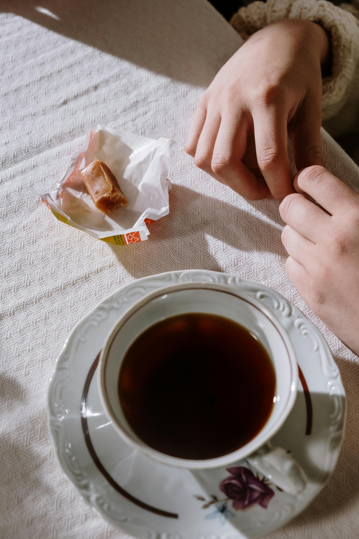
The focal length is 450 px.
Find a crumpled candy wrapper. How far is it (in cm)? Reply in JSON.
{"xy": [131, 178], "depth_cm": 25.1}
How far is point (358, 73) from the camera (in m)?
0.288
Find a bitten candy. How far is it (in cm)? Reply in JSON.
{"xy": [103, 187], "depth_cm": 23.4}
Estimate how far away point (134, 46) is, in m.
0.293
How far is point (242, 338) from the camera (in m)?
0.197
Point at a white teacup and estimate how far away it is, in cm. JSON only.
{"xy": [247, 319], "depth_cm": 18.9}
